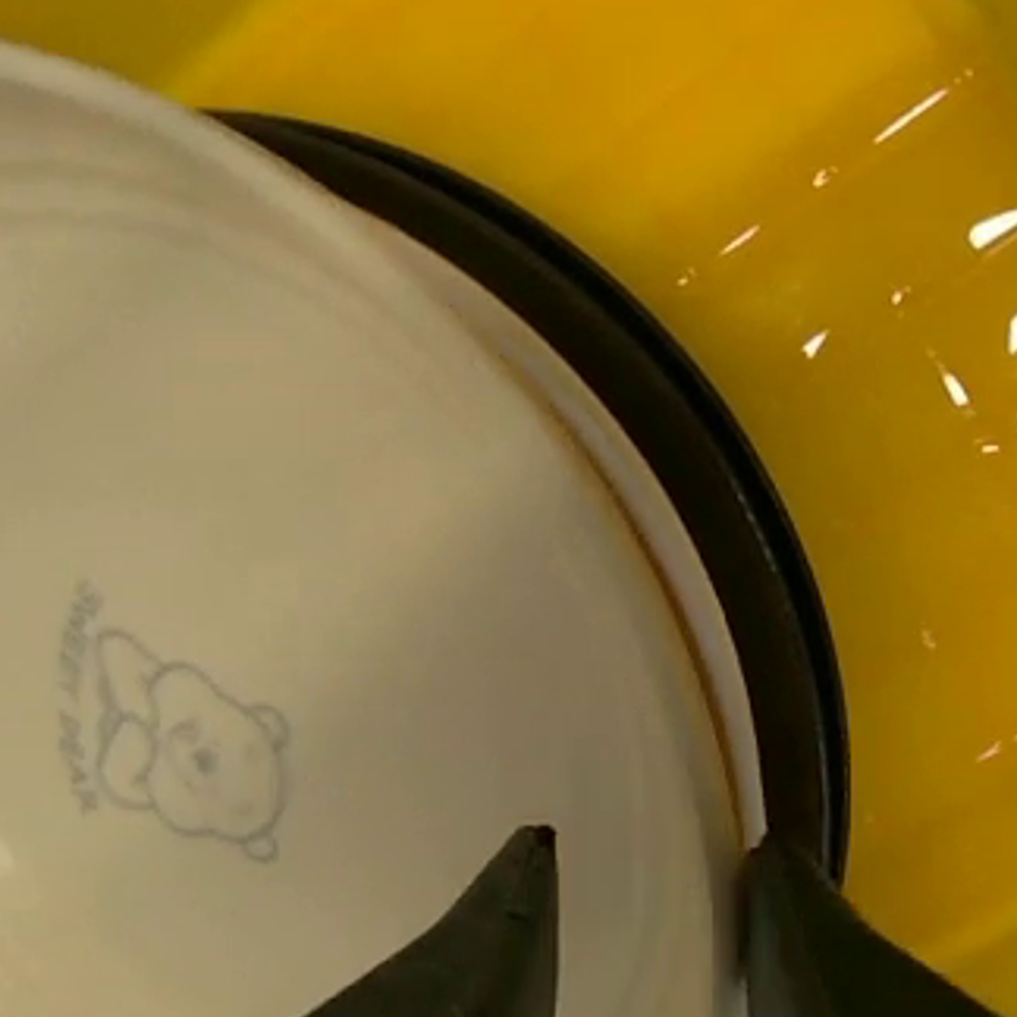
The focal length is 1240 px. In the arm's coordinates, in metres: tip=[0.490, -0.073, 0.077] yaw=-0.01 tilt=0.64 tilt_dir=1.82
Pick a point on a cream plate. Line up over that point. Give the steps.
Cream plate: pixel (152, 566)
Where the gripper would land: (649, 853)
Gap right in the image ≈ -0.066 m
Gap up in the image ≈ 0.033 m
Image right, in the arm's axes = (cos(yaw), sin(yaw)) = (cos(-0.01), sin(-0.01)) = (1.000, -0.010)
Image up, in the arm's axes = (-sin(yaw), cos(yaw)) = (0.010, 1.000)
Move = gap right · image right + gap up · image up = -0.066 · (1.000, -0.010) + 0.033 · (0.010, 1.000) = (-0.066, 0.034) m
Goal = tip + move = (0.490, -0.073) + (-0.066, 0.034) = (0.424, -0.039) m
Length of the move = √((-0.066)² + 0.034²) = 0.074 m
Already lined up (within 0.02 m)? 0.074 ≥ 0.02, so no
